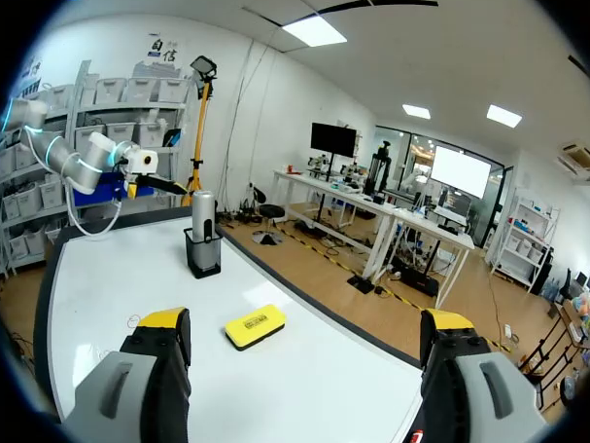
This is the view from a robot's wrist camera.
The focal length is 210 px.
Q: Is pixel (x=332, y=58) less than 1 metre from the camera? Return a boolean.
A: false
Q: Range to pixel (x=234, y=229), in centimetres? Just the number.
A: 250.9
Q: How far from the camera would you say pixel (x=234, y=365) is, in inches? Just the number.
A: 10.0
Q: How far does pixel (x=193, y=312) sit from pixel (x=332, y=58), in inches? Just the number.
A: 137.0
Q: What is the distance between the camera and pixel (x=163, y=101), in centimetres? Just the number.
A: 131.0
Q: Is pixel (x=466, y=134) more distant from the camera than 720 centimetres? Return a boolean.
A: false
